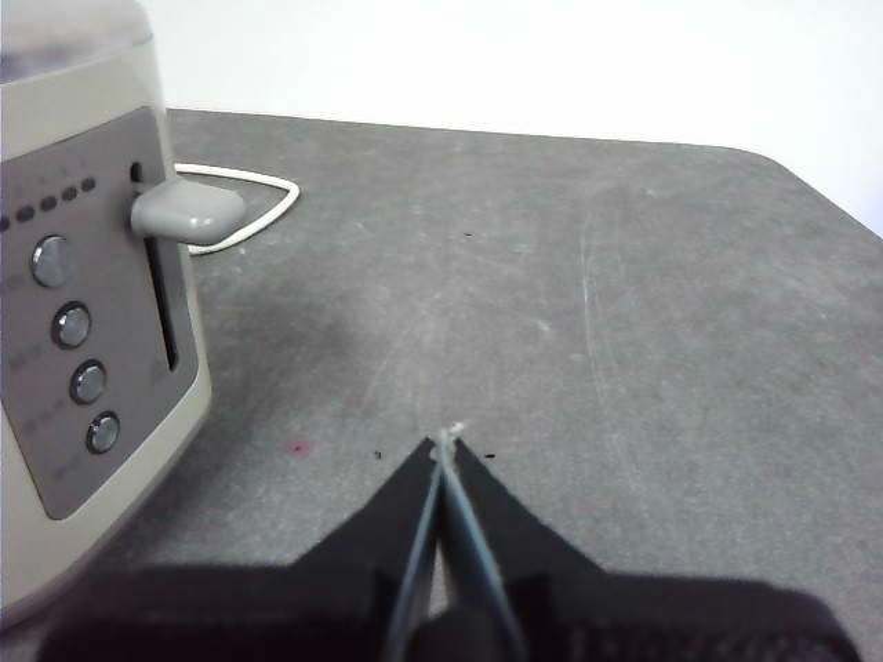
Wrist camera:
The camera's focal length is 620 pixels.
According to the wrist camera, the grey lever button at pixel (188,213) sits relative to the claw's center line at 0.04 m up.
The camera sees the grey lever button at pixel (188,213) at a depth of 0.19 m.
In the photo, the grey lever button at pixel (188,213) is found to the left of the gripper.
